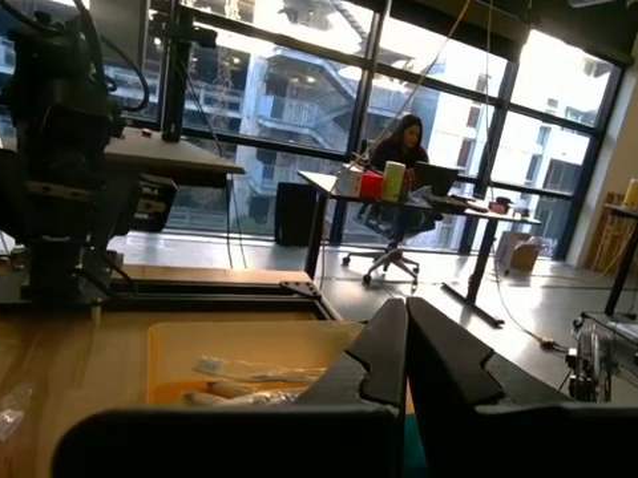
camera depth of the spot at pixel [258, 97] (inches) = 138.7
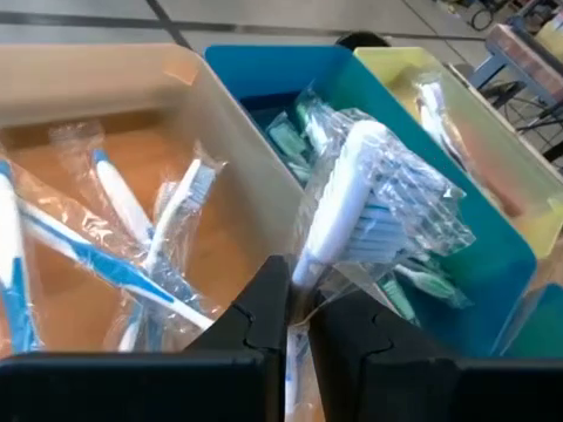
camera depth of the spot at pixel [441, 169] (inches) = 13.4
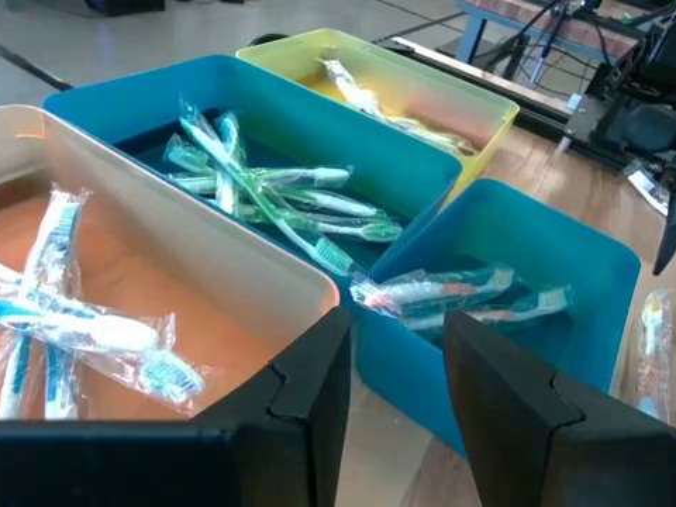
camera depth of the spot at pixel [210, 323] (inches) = 11.0
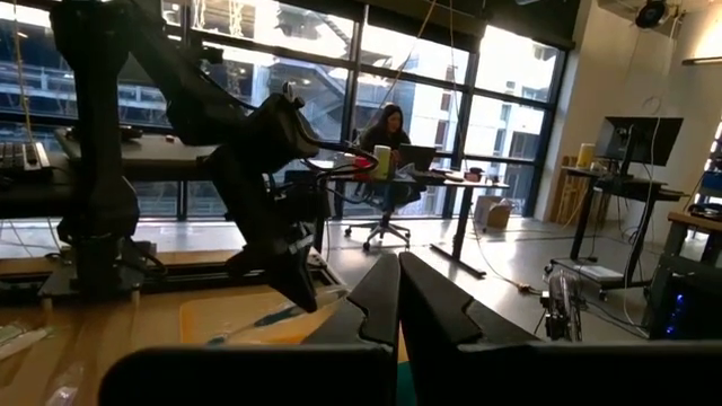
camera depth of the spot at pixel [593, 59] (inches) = 173.7
